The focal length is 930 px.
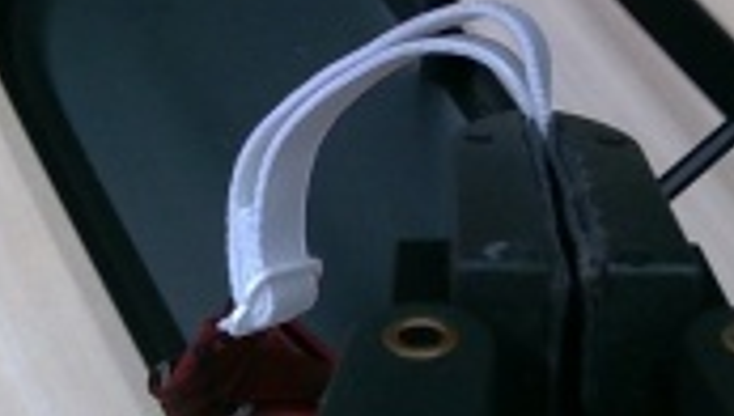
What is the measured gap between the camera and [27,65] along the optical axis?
0.375 metres

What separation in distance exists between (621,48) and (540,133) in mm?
277

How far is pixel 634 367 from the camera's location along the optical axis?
7.9 cm

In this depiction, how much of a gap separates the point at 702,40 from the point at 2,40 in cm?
29.0

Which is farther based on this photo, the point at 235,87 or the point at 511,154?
the point at 235,87

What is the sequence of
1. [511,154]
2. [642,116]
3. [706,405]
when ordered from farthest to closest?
[642,116] > [511,154] > [706,405]

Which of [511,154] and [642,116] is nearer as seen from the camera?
[511,154]

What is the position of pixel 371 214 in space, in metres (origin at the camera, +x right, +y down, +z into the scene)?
(0.002, 0.002, 0.355)

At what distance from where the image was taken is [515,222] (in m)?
0.087

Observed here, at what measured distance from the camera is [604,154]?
0.102 meters

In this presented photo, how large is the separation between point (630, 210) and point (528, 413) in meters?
0.021

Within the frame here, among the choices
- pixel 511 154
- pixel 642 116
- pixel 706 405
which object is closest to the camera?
pixel 706 405

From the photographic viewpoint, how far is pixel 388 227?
35.4 centimetres

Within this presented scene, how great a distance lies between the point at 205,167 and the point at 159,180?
0.018 m

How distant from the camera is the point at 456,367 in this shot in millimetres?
71

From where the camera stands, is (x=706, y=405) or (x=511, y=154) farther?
(x=511, y=154)

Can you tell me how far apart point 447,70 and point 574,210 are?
0.923ft

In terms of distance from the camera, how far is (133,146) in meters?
0.365

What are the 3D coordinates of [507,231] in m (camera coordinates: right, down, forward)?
(0.013, 0.002, 0.085)

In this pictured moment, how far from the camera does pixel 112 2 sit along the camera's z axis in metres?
0.381

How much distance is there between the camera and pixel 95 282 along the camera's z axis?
0.352 m

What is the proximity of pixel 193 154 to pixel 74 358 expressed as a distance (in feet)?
0.278

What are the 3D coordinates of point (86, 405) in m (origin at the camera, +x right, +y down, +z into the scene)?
(-0.097, 0.068, 0.340)
